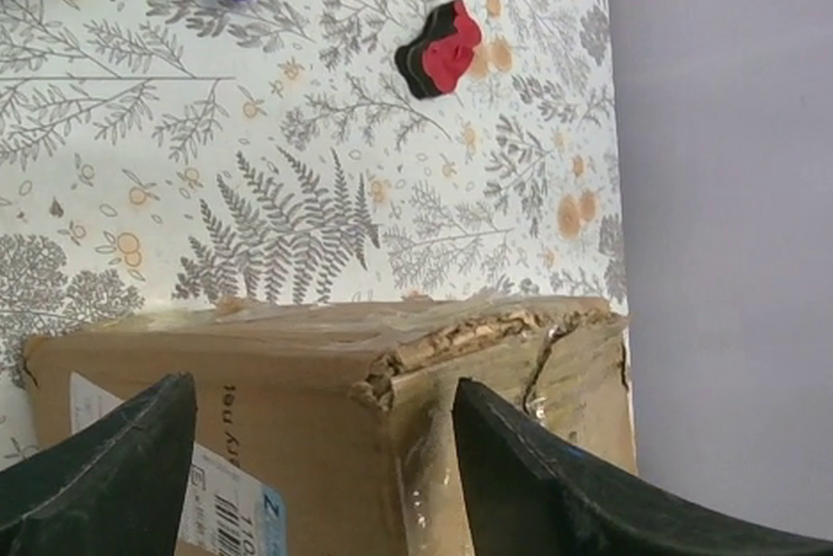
If the photo were mistakenly rotated 180 degrees and then flipped top-to-bottom, which side of centre would the white label at pixel (231, 516) be on, right or left?
A: right
B: left
A
If air were blown at the white label at pixel (231, 516) from the outside inward toward the photo's middle, which way would the white label at pixel (231, 516) be pushed, left or right?
A: right
B: left
A
